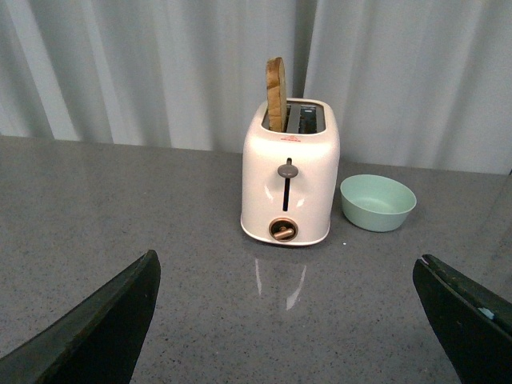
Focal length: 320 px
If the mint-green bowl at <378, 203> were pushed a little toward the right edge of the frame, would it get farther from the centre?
yes
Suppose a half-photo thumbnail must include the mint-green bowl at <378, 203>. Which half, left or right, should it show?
right
